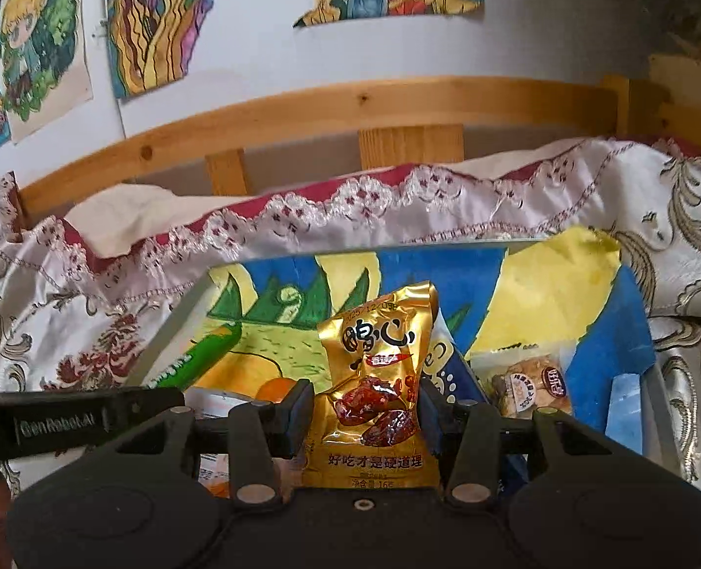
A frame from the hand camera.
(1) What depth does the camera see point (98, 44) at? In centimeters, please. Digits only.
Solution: 37.1
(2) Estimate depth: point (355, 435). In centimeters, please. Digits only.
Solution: 12.3
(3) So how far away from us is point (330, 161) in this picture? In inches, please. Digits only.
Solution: 16.1
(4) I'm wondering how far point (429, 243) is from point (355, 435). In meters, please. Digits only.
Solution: 0.183
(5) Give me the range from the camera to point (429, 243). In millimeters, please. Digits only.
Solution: 274
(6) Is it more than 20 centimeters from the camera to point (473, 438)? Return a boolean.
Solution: false
